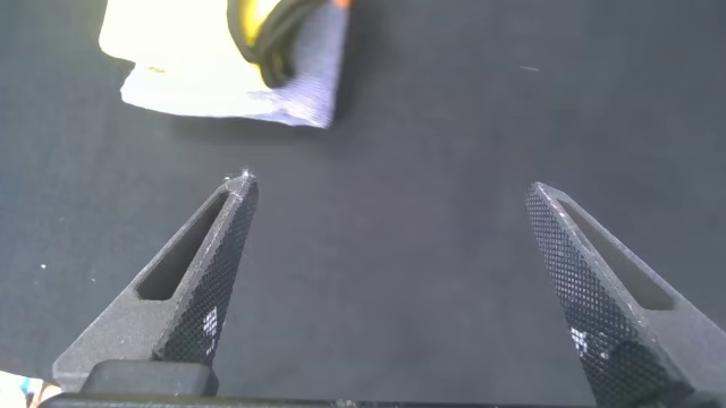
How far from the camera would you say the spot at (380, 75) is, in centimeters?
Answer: 31.8 centimetres
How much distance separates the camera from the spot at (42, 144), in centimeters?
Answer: 32.3 centimetres
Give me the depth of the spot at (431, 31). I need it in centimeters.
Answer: 32.2 centimetres
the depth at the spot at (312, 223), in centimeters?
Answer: 30.5 centimetres
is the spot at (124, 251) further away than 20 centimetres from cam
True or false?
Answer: true
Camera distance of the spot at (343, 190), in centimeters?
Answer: 30.8 centimetres
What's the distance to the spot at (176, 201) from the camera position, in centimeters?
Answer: 31.2 centimetres
